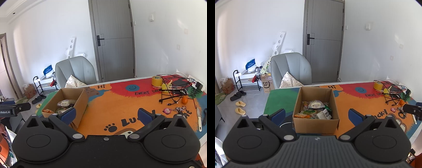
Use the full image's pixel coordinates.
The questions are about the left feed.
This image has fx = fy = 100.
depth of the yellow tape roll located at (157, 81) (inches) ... 22.8
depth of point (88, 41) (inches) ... 70.8
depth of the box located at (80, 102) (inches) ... 16.3
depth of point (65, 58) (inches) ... 75.1
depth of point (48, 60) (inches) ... 73.8
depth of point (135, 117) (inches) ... 15.6
